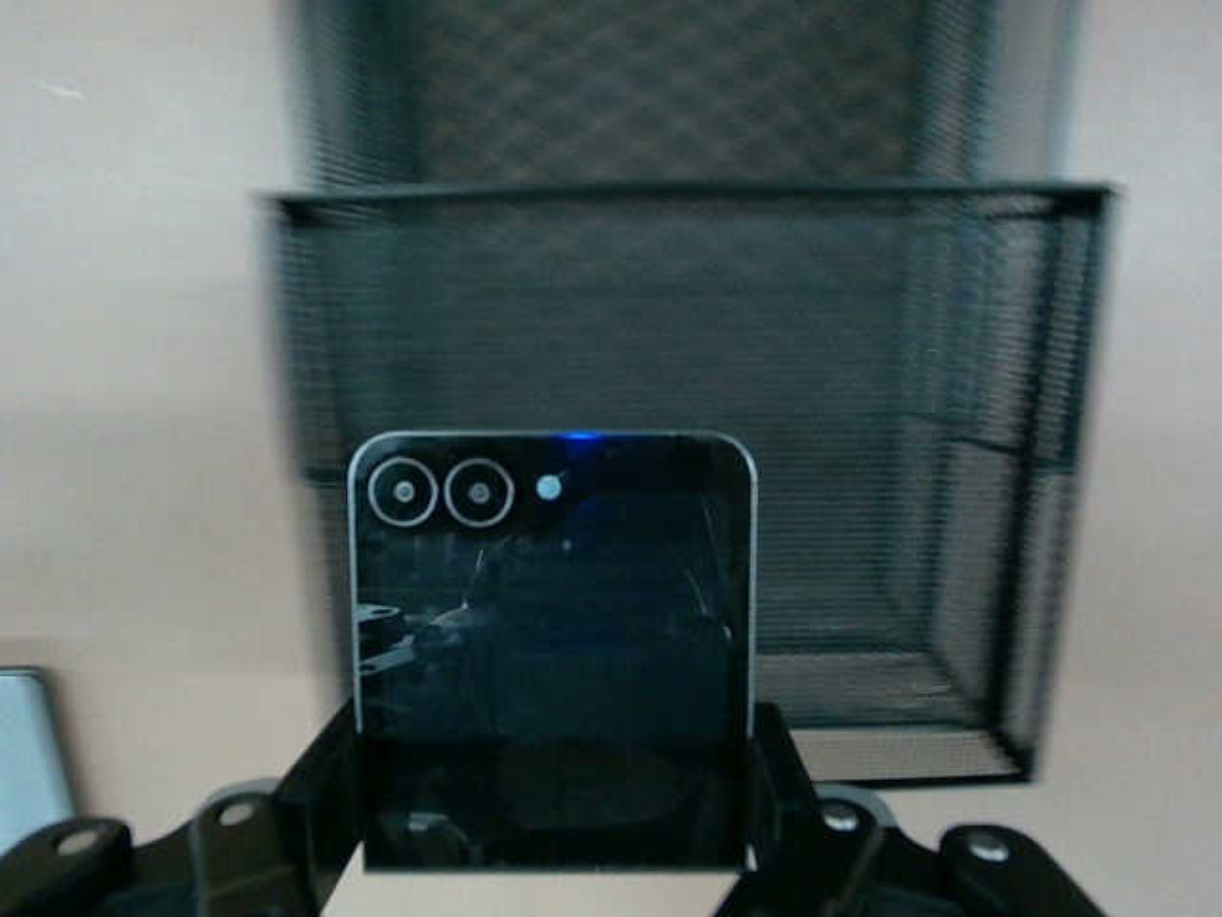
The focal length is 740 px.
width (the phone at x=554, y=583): 3 inches.
